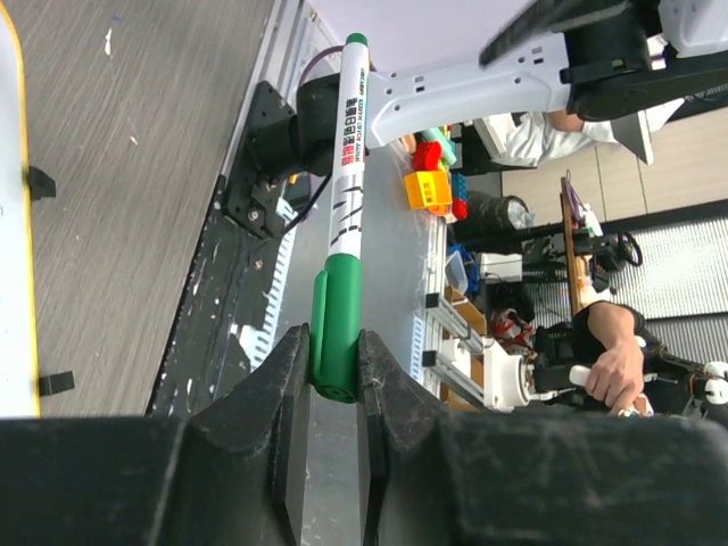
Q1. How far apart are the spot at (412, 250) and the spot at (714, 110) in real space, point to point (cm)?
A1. 434 centimetres

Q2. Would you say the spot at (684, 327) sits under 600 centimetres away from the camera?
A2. yes

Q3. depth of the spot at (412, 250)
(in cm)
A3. 93 centimetres

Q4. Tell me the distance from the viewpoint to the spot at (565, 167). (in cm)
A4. 442 centimetres

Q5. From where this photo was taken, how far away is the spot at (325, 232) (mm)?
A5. 683 millimetres

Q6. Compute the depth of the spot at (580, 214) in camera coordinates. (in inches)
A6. 127 inches

